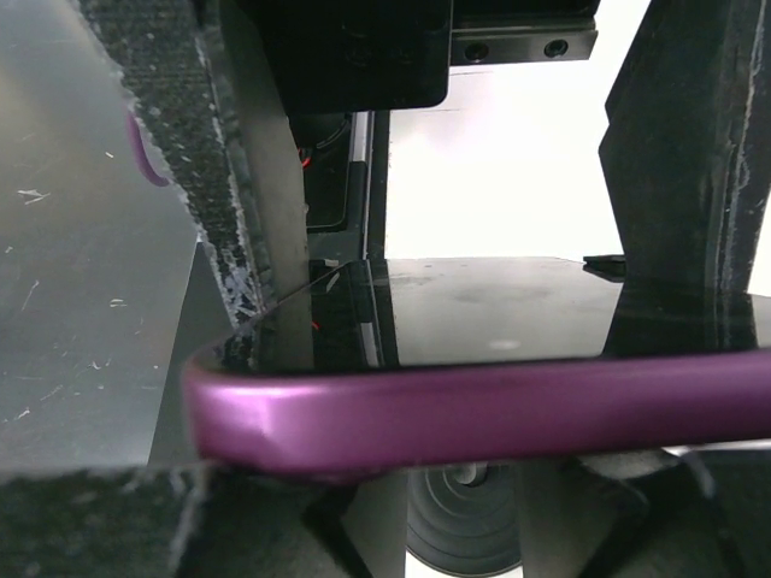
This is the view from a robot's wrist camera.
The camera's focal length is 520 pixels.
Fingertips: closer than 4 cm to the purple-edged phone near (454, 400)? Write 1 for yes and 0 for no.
0

